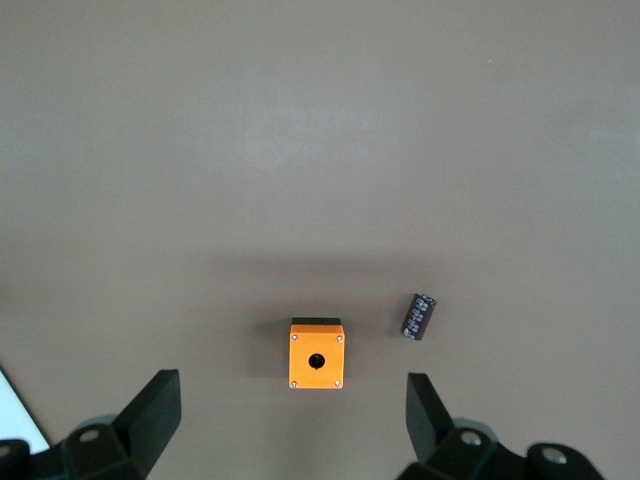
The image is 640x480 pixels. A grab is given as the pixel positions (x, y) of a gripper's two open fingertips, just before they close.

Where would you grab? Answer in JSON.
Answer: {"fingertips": [[283, 351], [348, 351]]}

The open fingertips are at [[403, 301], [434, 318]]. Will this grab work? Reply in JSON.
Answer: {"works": true}

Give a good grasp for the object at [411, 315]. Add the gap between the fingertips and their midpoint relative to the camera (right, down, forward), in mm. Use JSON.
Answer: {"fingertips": [[406, 339], [423, 288]], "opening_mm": 80, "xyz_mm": [134, 105, 562]}

